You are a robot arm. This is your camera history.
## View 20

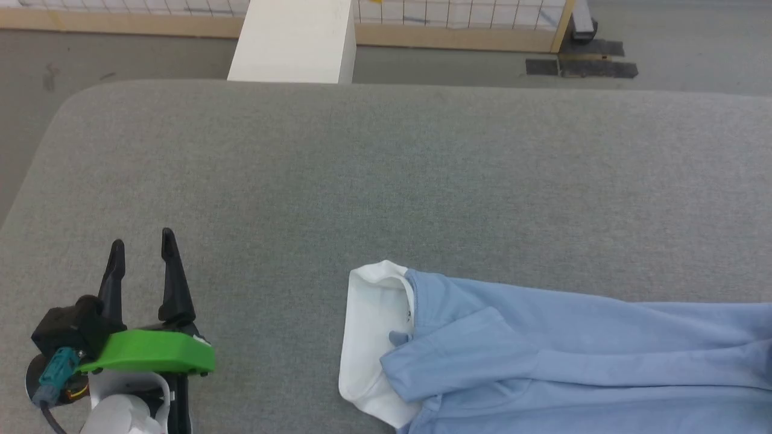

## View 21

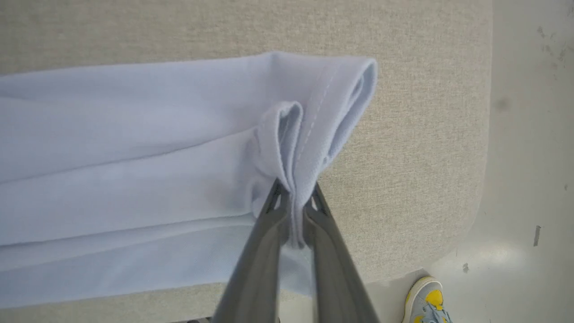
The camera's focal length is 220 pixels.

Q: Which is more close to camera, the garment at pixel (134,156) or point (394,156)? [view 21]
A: The garment at pixel (134,156)
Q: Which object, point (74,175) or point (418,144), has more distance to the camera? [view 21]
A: Point (418,144)
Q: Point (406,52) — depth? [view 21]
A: 15.9 cm
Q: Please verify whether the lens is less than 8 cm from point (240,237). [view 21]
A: Nope
